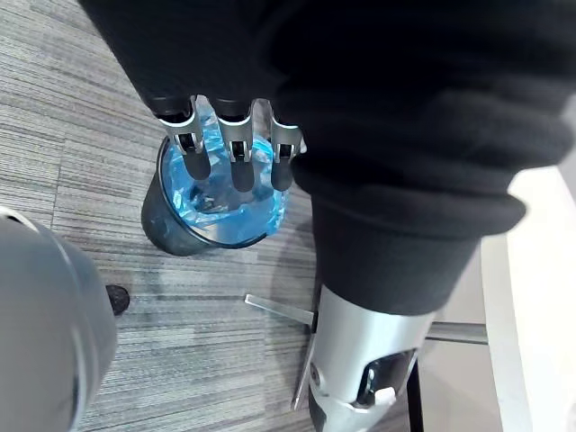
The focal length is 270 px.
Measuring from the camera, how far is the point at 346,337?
0.256 ft

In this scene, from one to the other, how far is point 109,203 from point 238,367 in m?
0.469

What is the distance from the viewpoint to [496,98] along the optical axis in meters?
0.049

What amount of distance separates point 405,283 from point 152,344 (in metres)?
0.633

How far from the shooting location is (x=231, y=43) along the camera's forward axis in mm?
62

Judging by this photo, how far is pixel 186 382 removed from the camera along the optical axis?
0.586 m

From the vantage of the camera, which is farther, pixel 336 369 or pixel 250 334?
pixel 250 334

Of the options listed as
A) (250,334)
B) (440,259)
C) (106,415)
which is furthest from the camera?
(250,334)

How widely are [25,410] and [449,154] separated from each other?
20.9 cm

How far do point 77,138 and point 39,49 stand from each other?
0.190 m

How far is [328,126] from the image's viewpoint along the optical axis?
0.061m

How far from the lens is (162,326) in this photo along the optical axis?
0.576 metres

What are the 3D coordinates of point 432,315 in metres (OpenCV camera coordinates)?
(0.040, 0.026, 0.079)

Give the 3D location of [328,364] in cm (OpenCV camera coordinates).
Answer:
(1.1, 4.4, 8.6)

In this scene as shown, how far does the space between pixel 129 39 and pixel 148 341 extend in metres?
0.623

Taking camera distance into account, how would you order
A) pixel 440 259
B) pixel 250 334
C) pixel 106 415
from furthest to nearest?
pixel 250 334
pixel 106 415
pixel 440 259

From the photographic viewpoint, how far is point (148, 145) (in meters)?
0.614

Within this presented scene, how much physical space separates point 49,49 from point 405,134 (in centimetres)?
78.1

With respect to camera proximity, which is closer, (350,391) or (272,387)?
(350,391)

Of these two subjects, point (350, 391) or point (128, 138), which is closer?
point (350, 391)

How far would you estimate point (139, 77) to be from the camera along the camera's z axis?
79mm

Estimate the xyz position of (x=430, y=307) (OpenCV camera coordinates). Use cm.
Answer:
(3.7, 2.3, 7.5)

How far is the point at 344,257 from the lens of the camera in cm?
6.6
